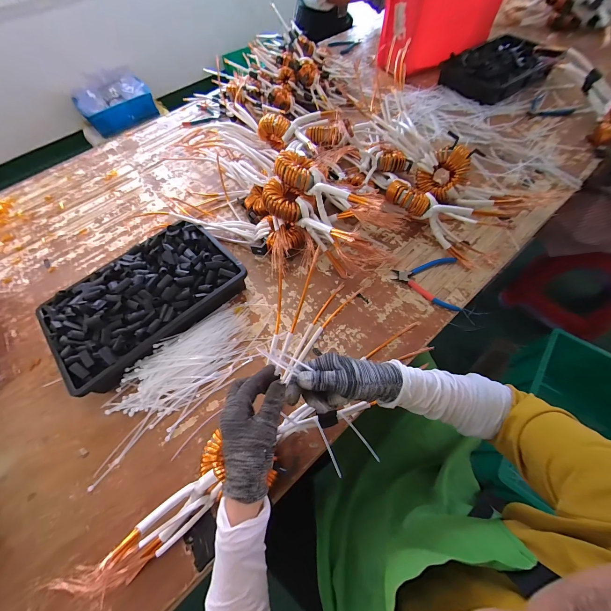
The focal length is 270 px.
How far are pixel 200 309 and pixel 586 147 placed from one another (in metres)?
1.062

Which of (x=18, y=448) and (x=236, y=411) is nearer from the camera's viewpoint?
(x=236, y=411)

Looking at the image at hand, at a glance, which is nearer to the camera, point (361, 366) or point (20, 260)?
point (361, 366)

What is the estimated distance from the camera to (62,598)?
0.366 m

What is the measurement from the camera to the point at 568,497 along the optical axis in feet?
0.860

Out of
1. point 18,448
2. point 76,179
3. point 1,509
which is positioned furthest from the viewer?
point 76,179

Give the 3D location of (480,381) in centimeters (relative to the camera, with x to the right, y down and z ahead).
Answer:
(25.2, 10.9, 38.2)

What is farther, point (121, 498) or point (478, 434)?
point (121, 498)

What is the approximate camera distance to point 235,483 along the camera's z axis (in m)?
0.278

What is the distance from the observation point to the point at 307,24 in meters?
1.229

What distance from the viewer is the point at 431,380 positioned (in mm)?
357

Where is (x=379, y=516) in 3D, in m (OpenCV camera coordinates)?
(0.127, 0.362, 0.457)

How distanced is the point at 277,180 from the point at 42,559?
2.463 feet

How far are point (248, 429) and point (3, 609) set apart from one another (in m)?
0.454

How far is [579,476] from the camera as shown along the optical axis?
0.843 ft

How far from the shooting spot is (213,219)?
2.348 ft

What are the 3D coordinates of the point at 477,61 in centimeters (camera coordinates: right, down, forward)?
(54.5, -77.3, 84.2)

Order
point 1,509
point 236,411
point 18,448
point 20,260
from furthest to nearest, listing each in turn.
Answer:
point 20,260 → point 18,448 → point 1,509 → point 236,411

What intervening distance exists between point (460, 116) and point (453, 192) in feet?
1.407

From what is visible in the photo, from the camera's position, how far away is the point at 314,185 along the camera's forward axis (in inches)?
21.72

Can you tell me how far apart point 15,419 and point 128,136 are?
945mm

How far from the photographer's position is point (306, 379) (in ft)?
1.088

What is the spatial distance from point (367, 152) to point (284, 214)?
28.9 cm
